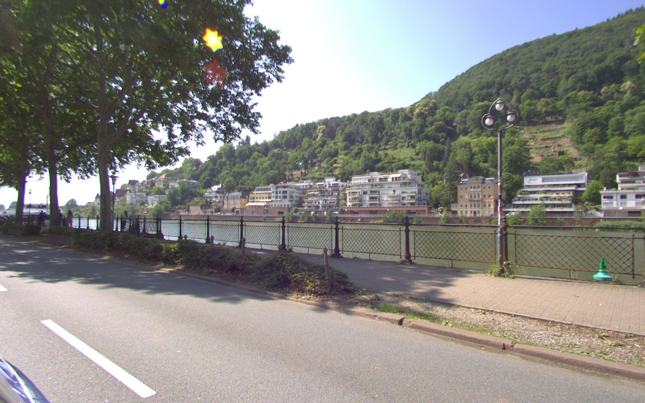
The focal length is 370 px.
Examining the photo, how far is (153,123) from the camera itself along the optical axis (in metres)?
31.2

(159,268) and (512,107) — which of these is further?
(159,268)

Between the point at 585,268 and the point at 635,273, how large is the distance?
0.77 metres

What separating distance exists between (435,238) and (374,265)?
1769mm

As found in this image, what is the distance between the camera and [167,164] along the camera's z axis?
105 ft

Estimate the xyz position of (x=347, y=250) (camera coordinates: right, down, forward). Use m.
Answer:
(0.79, 1.49, 11.56)

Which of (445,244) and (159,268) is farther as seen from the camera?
(159,268)

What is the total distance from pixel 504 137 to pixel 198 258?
800 cm

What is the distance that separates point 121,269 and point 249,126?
44.4 feet

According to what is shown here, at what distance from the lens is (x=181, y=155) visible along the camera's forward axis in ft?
97.9

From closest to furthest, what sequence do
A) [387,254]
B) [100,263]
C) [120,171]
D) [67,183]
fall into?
[387,254], [100,263], [120,171], [67,183]

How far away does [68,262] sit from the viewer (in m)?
11.4

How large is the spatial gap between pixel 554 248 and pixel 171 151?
2752cm

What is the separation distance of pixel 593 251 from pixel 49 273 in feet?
40.7

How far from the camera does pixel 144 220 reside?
24.2 m

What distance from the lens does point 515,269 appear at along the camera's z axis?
8.17m

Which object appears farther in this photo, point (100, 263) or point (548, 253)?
point (100, 263)

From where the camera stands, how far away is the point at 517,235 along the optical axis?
8.49 m

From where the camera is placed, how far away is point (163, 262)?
1072cm

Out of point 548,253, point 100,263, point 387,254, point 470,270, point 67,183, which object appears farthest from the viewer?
point 67,183

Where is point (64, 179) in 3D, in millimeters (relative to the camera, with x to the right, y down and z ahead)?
(-35860, -2940, 49739)

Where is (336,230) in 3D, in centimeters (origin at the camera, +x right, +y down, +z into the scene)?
(46, 93, 1182)

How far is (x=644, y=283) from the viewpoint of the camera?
7.34 m
